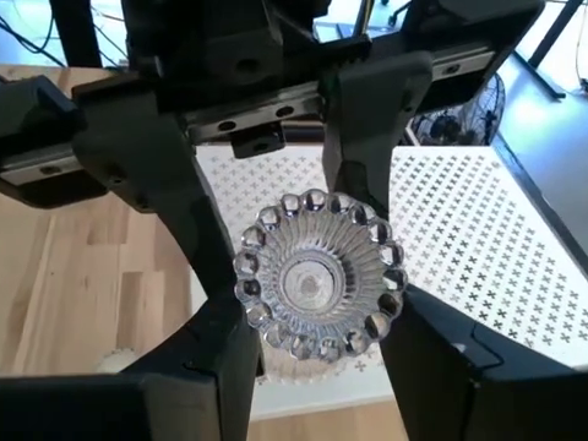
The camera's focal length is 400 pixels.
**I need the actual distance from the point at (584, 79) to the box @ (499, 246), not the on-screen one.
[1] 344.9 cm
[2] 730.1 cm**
1

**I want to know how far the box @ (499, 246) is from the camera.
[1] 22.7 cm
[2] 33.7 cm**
2

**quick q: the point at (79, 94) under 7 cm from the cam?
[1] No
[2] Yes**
1

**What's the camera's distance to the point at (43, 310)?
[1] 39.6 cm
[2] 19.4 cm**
1

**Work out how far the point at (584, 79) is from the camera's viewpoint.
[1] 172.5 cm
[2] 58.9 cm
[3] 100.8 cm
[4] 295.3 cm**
4

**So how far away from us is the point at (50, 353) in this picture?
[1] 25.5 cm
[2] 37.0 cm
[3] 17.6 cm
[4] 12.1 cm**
2

